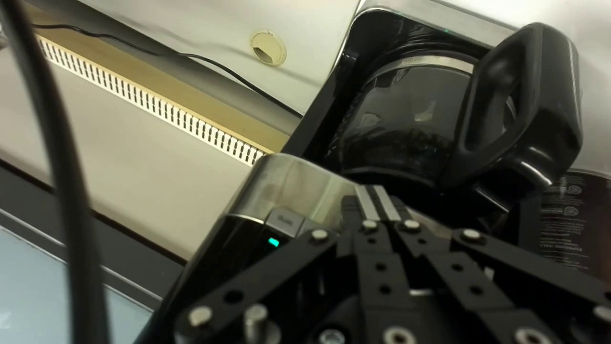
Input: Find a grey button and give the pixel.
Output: x=285, y=220
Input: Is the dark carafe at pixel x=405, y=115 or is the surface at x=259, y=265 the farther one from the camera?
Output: dark carafe at pixel x=405, y=115
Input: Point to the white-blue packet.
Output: no white-blue packet visible
